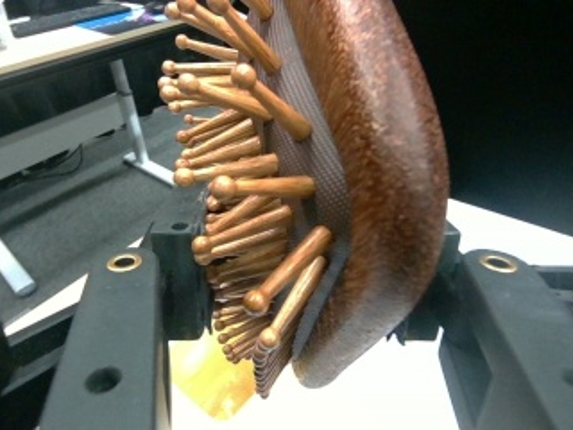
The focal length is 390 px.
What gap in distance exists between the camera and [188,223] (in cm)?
8.3

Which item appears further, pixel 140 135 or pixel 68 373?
pixel 140 135

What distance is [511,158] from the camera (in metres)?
0.619

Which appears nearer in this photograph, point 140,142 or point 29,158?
point 29,158

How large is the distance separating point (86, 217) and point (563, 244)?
5.307ft

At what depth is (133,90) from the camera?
212.4 cm

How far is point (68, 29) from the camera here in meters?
1.183

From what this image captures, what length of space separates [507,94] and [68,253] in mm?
1467

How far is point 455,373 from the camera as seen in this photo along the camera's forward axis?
79mm

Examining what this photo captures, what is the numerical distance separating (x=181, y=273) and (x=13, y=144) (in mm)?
1672

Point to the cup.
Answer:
(208, 386)

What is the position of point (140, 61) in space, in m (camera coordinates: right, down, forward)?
(-0.802, -0.841, 2.068)

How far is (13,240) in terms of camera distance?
147.9 cm

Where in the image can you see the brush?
(364, 180)

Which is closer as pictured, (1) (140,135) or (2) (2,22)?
(2) (2,22)

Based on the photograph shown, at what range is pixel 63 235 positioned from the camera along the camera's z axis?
4.941 feet

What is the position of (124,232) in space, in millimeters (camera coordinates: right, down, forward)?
(-655, 69, 1522)

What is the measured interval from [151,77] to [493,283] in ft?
7.863

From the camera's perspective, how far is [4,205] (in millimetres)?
1662
